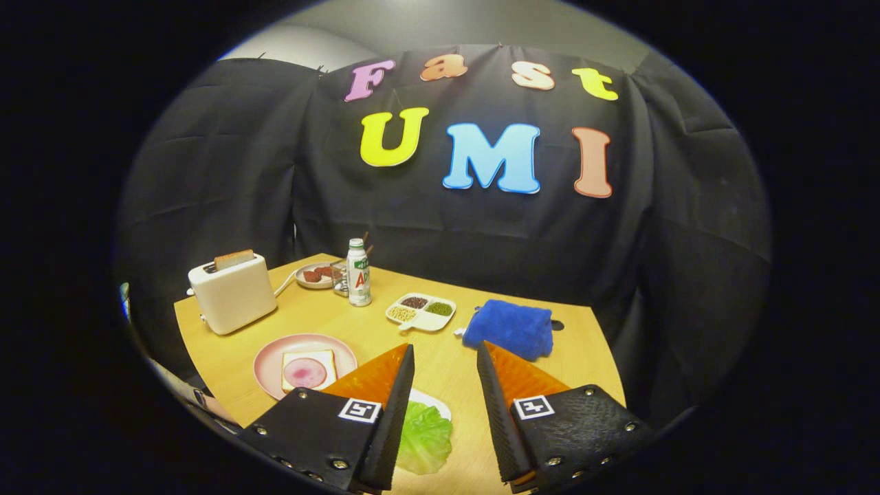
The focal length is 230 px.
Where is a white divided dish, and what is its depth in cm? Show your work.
Position in the image: (421, 311)
Edges: (386, 311), (454, 313)
Span in pixels = sqrt((454 - 386)**2 + (313 - 311)**2) = 68 px
True span ~ 17.3 cm
Distance = focal length * true span / span in pixels = 230 * 17.3 / 68 = 58.5 cm
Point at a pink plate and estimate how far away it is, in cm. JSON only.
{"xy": [271, 357], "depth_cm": 29.7}
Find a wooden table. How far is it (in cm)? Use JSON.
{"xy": [385, 323], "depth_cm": 52.0}
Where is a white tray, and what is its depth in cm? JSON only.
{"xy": [434, 401], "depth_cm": 28.8}
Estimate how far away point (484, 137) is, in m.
0.706
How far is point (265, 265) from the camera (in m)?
0.429
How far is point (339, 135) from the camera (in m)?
0.854
